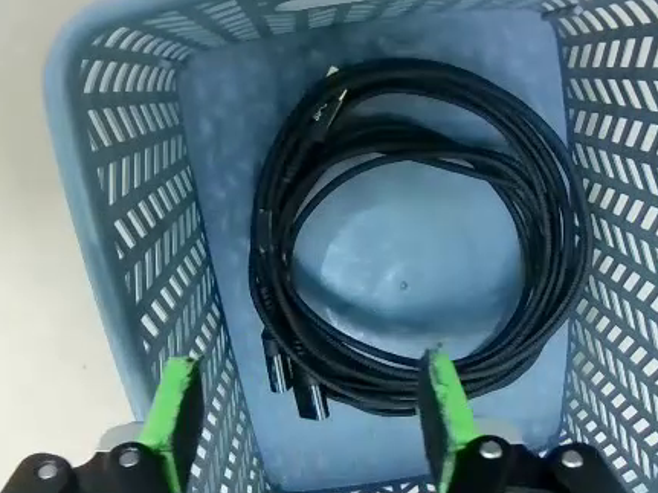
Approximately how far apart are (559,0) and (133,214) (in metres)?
0.208

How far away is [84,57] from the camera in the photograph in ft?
0.482

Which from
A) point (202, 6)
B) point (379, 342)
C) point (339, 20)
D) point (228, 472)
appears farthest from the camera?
point (379, 342)

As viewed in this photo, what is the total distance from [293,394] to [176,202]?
14.2 cm

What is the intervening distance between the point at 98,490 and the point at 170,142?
0.598ft

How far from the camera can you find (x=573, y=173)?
0.266 meters

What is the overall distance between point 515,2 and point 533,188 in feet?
0.309

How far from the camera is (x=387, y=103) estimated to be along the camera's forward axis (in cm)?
26.8

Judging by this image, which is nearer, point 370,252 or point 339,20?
point 339,20

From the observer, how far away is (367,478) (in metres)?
0.345

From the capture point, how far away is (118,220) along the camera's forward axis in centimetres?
17.4

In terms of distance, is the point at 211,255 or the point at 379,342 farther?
the point at 379,342

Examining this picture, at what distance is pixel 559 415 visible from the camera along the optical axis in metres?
0.334

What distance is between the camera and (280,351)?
306 mm

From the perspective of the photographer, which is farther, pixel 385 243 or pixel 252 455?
pixel 252 455

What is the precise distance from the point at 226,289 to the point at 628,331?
210 millimetres

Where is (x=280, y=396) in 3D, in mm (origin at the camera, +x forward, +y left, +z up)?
(320, 28, -89)

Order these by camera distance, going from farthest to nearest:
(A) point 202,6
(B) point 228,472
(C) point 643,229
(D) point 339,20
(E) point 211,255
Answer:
(E) point 211,255
(B) point 228,472
(D) point 339,20
(C) point 643,229
(A) point 202,6

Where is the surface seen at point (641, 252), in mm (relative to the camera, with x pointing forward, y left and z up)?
(221, -140, -4)

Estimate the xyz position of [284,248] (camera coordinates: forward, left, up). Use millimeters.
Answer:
(276, 22, -1)

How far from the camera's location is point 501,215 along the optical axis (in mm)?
291

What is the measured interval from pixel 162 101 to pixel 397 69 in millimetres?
110

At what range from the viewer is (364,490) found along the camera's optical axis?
1.121 ft
